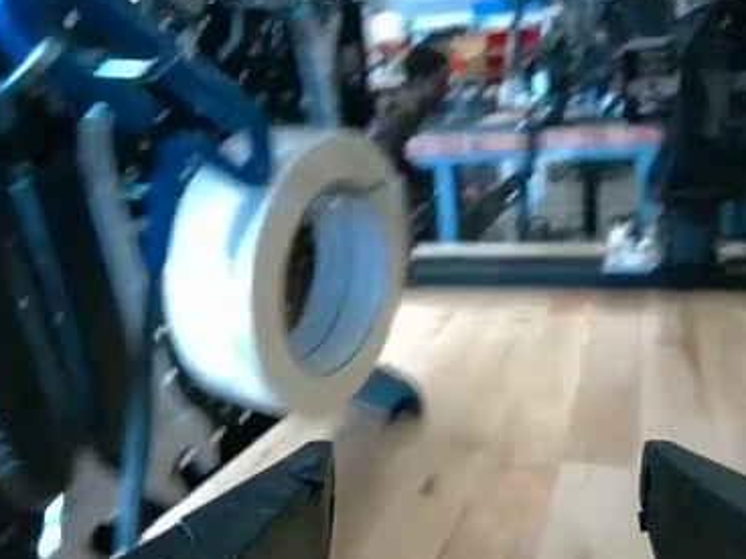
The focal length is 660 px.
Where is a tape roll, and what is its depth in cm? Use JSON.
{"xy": [278, 363], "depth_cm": 24.3}
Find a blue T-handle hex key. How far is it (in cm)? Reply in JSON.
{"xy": [21, 25], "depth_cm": 13.0}
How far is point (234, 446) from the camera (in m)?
0.381
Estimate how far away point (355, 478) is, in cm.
39.4
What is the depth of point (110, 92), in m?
0.156
